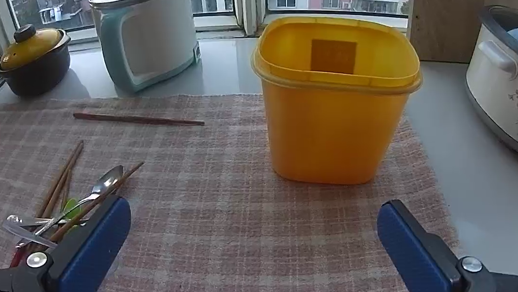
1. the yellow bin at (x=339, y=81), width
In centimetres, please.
11.7 cm
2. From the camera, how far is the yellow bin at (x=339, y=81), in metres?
0.208 m
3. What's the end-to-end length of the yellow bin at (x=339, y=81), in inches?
6.8 in
